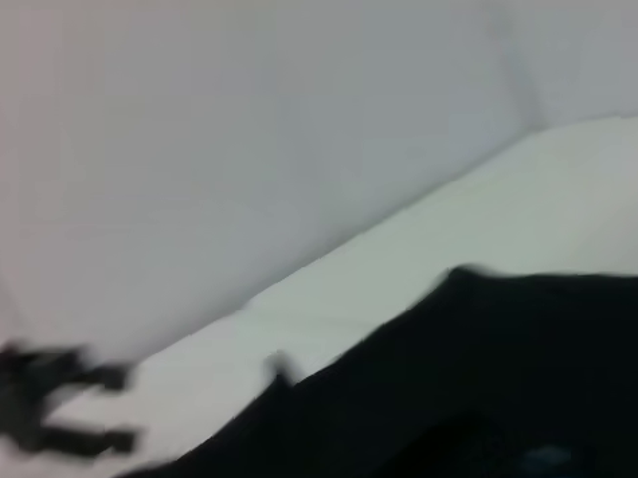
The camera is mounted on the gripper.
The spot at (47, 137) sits 81.7 centimetres from the camera.
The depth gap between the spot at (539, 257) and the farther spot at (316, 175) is 28.6 centimetres.
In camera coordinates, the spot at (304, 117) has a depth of 100.0 centimetres.
